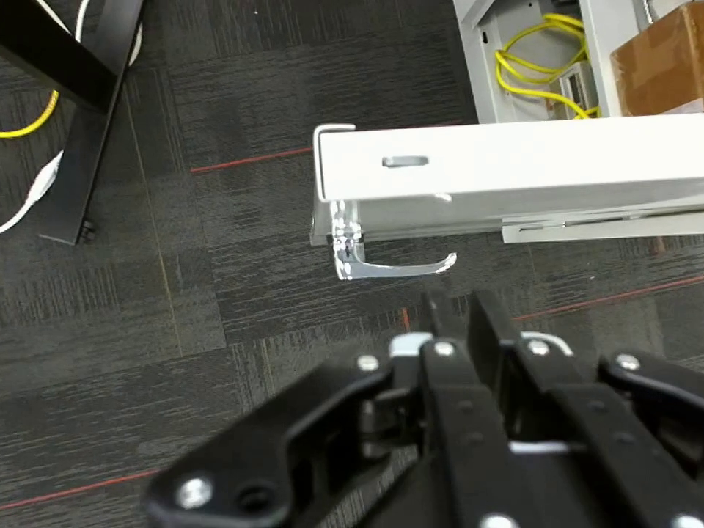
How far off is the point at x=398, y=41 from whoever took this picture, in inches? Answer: About 50.4 inches from the camera.
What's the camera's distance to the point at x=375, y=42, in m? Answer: About 1.273 meters.
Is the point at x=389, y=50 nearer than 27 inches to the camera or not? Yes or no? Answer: No
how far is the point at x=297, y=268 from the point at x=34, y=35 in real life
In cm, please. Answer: Approximately 67.4 centimeters.
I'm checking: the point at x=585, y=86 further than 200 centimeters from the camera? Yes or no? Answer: No
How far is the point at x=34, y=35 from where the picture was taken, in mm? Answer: 815 millimeters, roughly.
